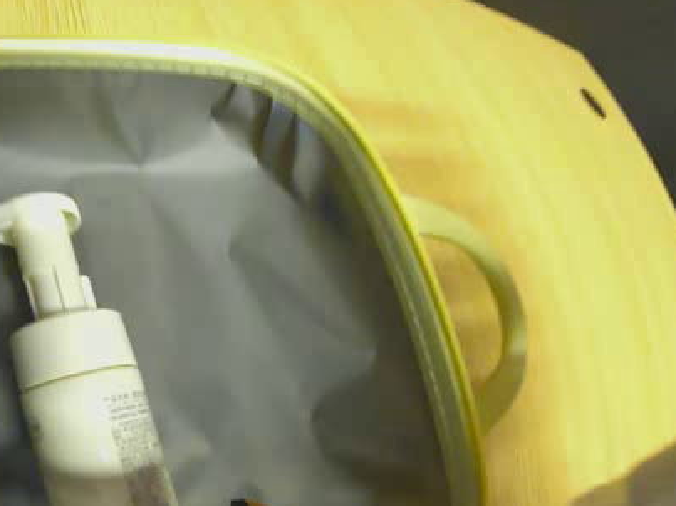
The pump bottle at pixel (99, 441) sits 15 centimeters from the camera.
From the pump bottle at pixel (99, 441) to the open suitcase at pixel (379, 240) it is 16 centimeters.
The estimated depth of the surface at (249, 94) from the camera is 25 centimeters.
The estimated depth of the open suitcase at pixel (379, 240) from the camera is 25 centimeters.
The surface at (287, 418) sits 24 centimeters from the camera.
